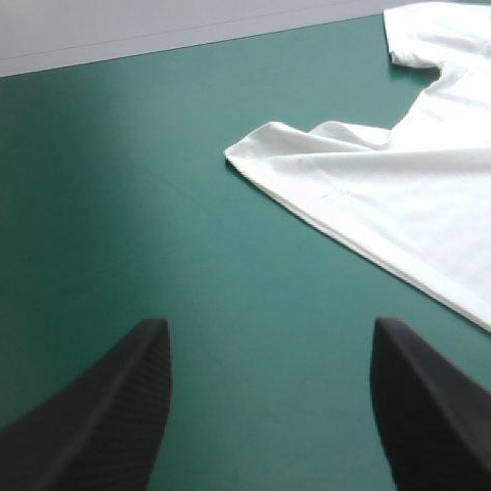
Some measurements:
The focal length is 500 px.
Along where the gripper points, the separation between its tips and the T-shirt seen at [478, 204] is 14 inches.
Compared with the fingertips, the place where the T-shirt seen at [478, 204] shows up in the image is higher.
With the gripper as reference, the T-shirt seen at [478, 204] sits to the right.
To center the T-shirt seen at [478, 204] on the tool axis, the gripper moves 8 inches to the right and 3 inches down.
